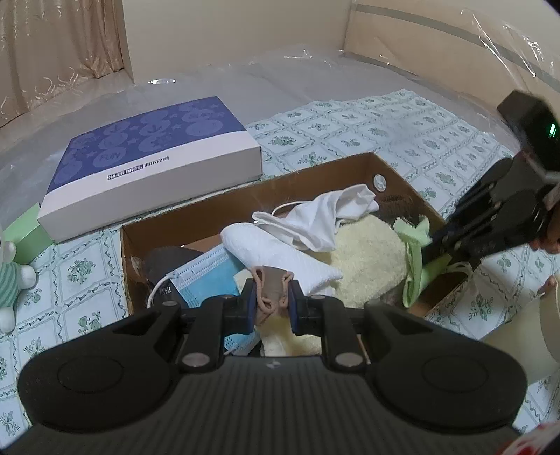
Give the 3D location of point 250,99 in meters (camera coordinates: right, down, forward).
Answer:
(-0.060, -0.327, 0.642)

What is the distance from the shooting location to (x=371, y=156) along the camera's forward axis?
34.2 cm

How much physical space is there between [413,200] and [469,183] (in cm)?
25.5

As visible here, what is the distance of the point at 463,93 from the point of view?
86.6cm

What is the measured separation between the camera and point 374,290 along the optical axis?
0.732 feet

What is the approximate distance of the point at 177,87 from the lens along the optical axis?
75.0 cm

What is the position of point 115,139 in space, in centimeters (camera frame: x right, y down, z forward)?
(-28.8, -15.1, 39.9)

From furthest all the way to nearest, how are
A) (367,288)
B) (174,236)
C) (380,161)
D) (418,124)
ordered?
1. (418,124)
2. (380,161)
3. (174,236)
4. (367,288)

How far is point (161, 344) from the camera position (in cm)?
6.9

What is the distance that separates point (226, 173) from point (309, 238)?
18.3 centimetres

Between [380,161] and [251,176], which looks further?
[251,176]

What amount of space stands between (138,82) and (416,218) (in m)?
1.13

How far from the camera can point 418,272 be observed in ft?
0.71

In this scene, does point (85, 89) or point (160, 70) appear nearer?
point (160, 70)

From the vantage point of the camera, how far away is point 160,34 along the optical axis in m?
0.79

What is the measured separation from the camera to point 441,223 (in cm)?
25.5

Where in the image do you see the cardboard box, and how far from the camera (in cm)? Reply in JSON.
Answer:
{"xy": [399, 188], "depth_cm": 31.0}

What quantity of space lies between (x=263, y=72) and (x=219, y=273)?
84.1 cm
